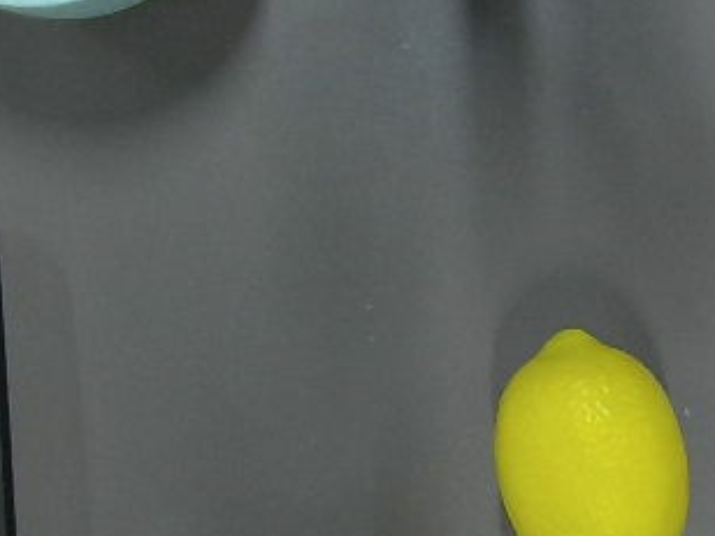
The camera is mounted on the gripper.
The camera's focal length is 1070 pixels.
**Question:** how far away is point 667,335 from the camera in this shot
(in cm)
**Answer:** 38.9 centimeters.

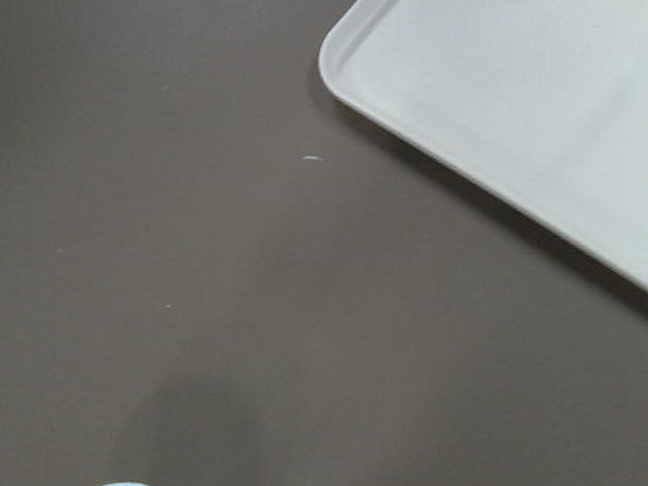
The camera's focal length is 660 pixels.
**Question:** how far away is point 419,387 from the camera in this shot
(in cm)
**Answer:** 32.5 centimeters.

